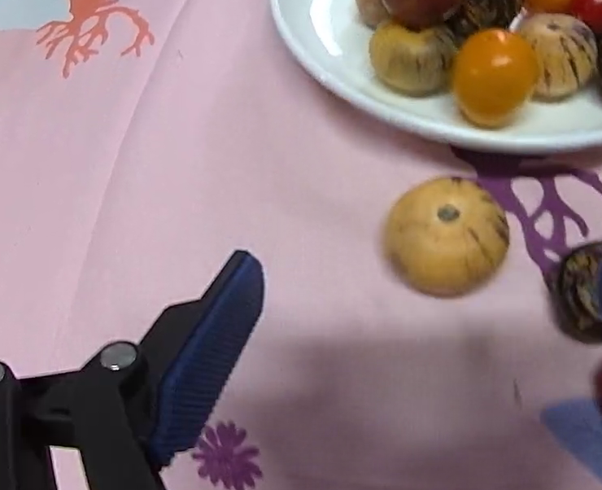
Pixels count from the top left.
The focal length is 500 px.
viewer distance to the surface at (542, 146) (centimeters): 17.1
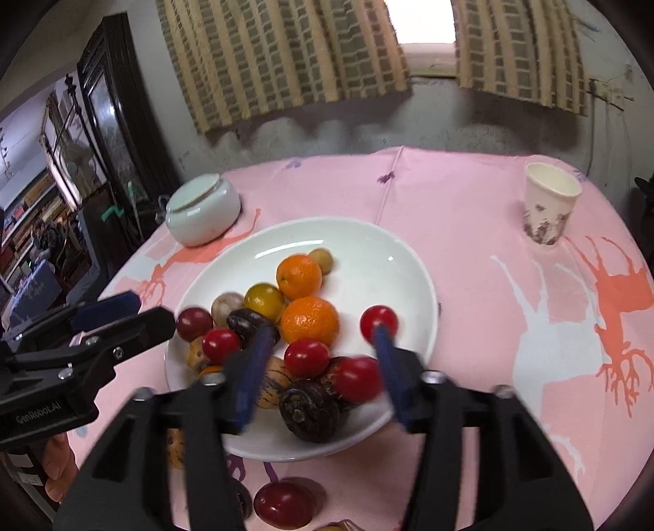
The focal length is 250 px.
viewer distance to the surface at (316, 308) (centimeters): 18.5
